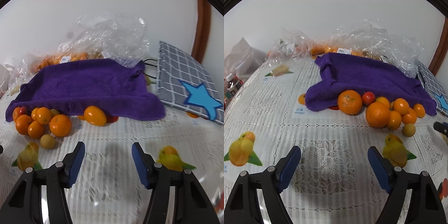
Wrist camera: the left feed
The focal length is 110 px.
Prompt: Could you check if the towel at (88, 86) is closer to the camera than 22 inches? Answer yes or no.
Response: Yes

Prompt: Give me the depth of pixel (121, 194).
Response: 109 millimeters

